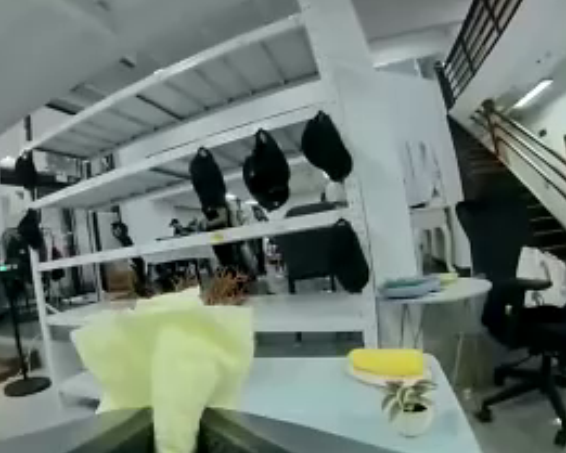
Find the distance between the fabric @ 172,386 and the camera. 0.09 m.
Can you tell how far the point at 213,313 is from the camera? 0.10 m.
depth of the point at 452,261 3.69 m.
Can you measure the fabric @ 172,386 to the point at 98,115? 1.97 m.
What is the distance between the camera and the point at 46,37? 1.94 m.
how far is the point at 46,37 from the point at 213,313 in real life 2.99 m.
